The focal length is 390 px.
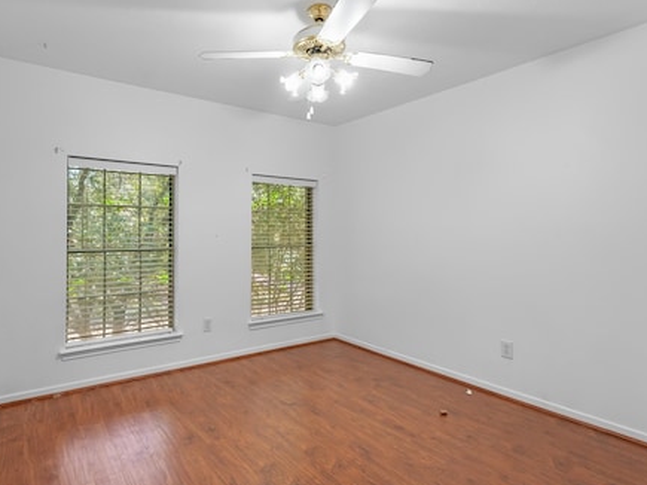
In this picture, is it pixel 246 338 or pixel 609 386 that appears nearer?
pixel 609 386

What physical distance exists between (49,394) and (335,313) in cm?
302

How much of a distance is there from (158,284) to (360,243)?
88.2 inches

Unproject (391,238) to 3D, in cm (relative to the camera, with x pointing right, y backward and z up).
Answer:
(67, -422, 5)

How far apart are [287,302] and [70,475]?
9.10 feet

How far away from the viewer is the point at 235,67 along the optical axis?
9.53 ft

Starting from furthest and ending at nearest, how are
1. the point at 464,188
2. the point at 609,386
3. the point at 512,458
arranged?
the point at 464,188, the point at 609,386, the point at 512,458

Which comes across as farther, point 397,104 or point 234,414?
point 397,104

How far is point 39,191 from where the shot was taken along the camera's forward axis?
2.71 m

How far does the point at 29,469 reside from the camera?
1918 mm

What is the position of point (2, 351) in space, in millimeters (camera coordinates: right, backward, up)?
(-2351, -2572, -803)

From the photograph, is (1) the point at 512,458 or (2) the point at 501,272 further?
(2) the point at 501,272

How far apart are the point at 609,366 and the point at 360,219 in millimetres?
2412

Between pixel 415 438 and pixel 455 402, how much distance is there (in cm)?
73

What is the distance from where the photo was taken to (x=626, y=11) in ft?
8.32

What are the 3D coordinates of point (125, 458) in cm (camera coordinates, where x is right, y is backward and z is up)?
(-111, -209, -121)

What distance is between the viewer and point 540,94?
10.4 ft

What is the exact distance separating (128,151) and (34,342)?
1.69 meters

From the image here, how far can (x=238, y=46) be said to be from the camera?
257 centimetres

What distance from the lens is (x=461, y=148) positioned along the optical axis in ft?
11.9

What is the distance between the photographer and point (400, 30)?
254 centimetres

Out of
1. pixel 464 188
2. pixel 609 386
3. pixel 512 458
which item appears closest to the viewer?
pixel 512 458

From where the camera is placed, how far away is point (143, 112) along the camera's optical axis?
3.21 m
